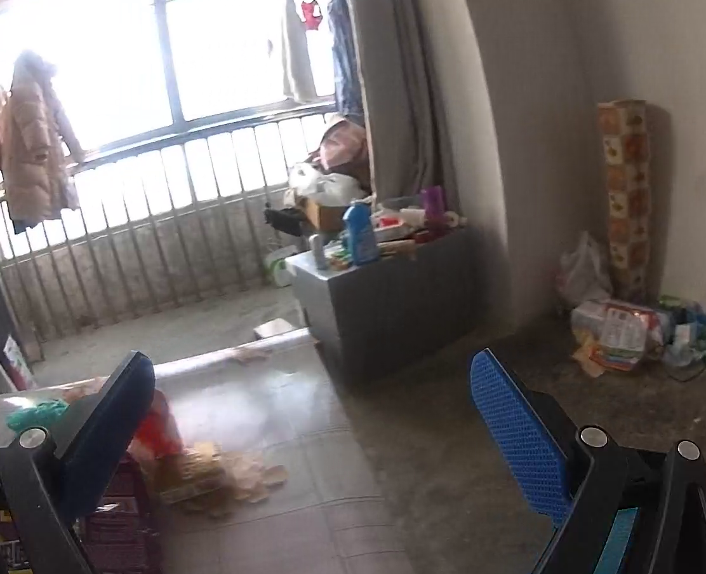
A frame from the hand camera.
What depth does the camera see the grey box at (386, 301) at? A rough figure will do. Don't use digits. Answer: four feet
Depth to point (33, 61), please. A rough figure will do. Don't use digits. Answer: four feet
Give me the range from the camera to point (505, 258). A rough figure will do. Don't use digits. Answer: four feet
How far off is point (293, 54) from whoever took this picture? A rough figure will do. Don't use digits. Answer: five feet
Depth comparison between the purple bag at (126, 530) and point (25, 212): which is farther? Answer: point (25, 212)
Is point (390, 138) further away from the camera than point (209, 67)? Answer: nope
